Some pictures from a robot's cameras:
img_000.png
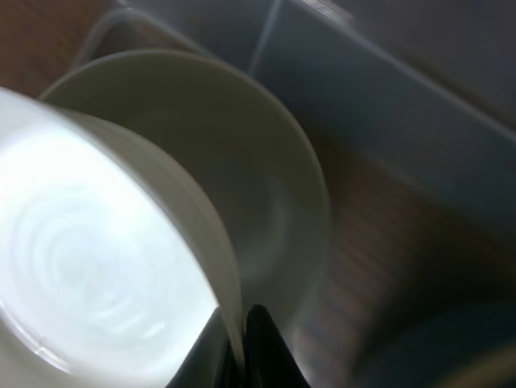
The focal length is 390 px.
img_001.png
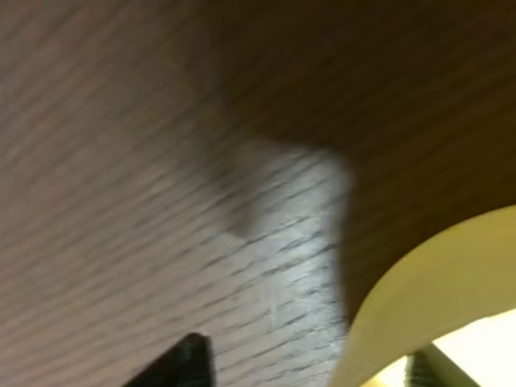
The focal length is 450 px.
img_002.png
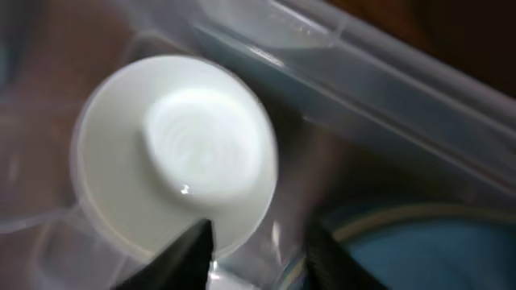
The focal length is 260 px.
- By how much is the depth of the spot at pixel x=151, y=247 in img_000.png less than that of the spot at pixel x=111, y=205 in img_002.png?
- 0.047 m
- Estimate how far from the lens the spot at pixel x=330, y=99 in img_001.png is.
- 0.097 m
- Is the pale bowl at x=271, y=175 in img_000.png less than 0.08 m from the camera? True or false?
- False
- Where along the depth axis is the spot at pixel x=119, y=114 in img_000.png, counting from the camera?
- 0.182 m
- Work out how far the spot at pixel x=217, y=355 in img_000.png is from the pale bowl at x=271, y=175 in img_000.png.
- 0.123 m
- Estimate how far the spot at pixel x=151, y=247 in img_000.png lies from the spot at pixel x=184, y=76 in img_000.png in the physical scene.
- 0.094 m
